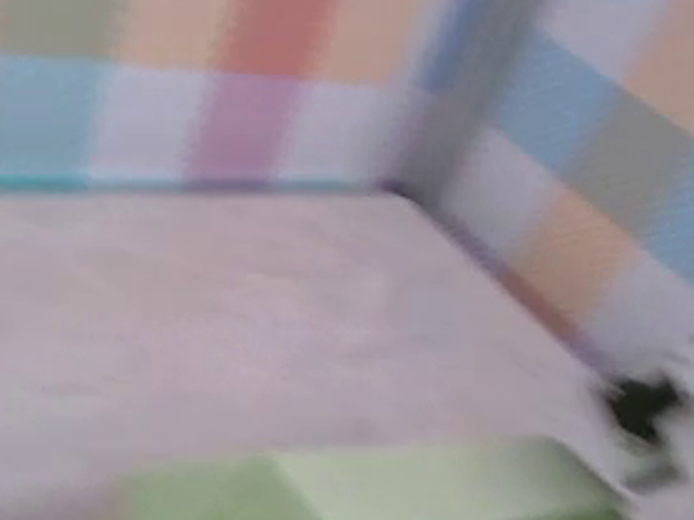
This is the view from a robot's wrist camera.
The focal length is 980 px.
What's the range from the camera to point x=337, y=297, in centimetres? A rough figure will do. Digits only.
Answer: 69
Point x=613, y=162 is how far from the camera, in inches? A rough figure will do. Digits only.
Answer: 32
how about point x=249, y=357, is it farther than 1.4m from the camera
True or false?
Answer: false
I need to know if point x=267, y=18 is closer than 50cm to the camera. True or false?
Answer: false
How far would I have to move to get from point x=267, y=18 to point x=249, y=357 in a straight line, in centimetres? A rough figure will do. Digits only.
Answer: 27
